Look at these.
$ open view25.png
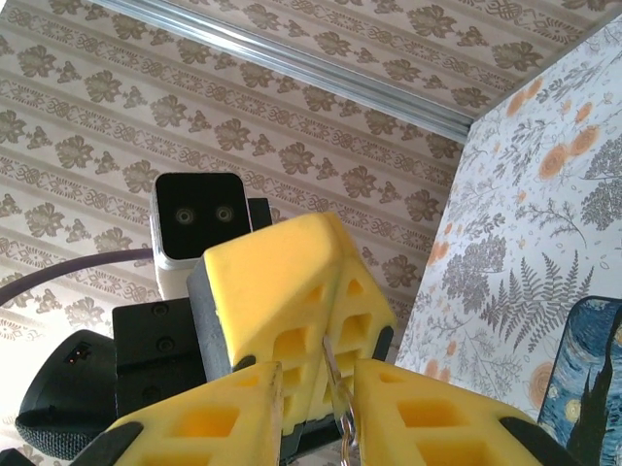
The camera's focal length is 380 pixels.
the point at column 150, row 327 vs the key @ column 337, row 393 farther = The point at column 150, row 327.
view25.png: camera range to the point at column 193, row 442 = 58 millimetres.
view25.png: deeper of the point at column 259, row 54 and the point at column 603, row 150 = The point at column 259, row 54.
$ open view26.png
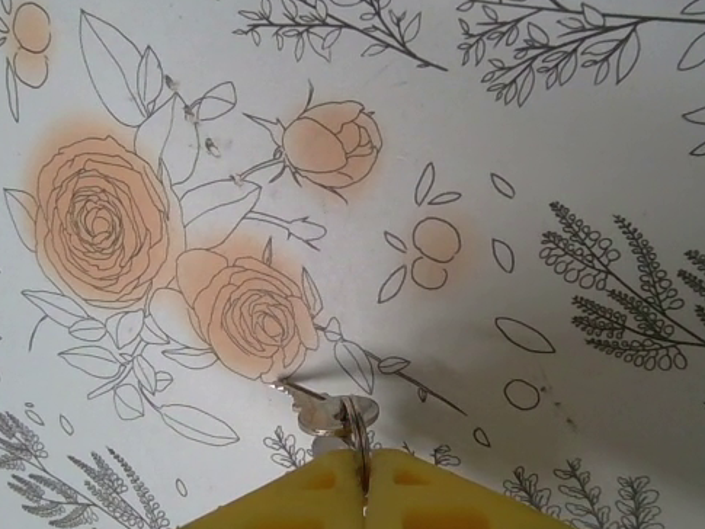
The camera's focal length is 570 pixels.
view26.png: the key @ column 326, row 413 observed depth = 115 millimetres.
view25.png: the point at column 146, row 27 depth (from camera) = 764 millimetres.
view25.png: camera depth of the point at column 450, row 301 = 535 millimetres.
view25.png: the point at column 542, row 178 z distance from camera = 420 millimetres.
